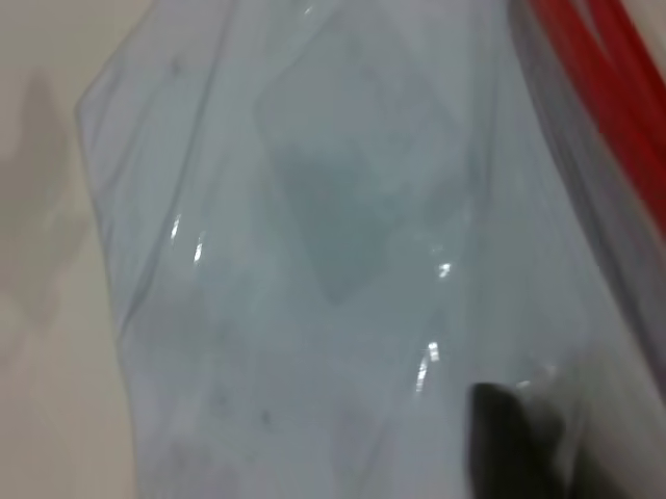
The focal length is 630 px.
(1) How far back from the lens is the surface at [30, 89] (cm)? Leave out the unit.
Solution: 32.1
